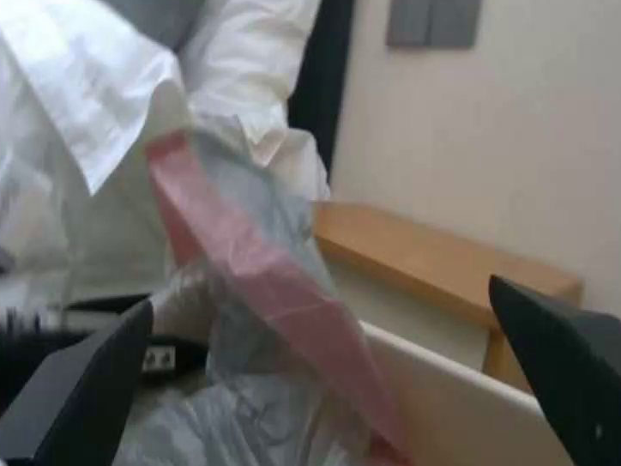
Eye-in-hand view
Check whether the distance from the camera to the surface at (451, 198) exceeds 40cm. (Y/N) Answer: Y.
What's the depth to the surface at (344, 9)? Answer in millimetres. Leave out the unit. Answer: 866
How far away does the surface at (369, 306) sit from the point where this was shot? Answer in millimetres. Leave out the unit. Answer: 469
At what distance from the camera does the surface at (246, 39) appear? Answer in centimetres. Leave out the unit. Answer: 76.6
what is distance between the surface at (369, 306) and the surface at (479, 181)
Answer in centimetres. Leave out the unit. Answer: 35.2
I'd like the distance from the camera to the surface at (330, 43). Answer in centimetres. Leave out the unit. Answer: 86.8
